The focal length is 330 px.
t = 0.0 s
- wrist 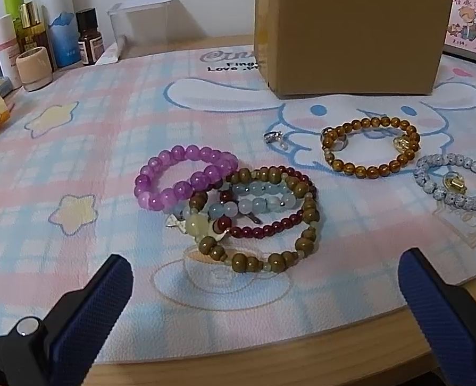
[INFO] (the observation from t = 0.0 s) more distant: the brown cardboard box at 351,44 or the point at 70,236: The brown cardboard box at 351,44.
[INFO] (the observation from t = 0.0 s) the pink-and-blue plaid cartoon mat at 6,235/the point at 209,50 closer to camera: The pink-and-blue plaid cartoon mat at 6,235.
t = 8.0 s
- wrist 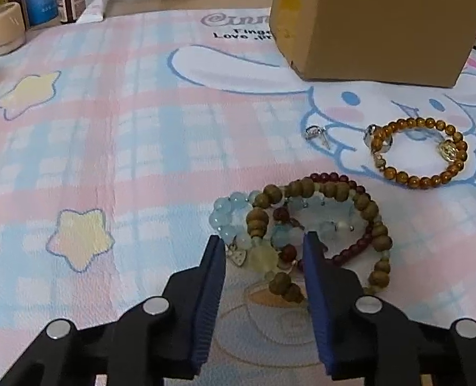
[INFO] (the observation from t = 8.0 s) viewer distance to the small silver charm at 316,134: 8 inches.
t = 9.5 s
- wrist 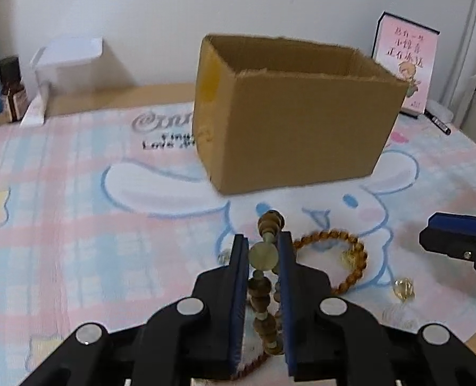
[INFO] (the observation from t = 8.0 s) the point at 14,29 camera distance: 10 inches.
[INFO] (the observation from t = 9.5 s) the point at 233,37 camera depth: 11 inches.
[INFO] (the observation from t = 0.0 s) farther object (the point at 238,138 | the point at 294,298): The point at 238,138.
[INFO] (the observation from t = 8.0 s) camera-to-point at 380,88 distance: 10 inches.
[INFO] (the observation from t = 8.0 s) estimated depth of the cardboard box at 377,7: 8 inches.
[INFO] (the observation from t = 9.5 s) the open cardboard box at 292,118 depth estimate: 10 inches.
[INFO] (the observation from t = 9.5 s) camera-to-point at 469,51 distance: 24 inches.
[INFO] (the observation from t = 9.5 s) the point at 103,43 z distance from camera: 16 inches.
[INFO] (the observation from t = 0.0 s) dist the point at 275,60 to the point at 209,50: 8 inches.
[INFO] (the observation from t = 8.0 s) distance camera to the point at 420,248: 6 inches.
